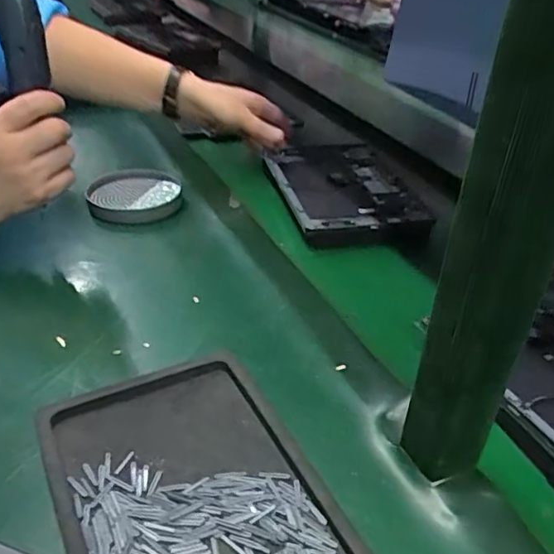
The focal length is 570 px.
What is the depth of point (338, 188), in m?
0.753
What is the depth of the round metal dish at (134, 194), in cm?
70.8
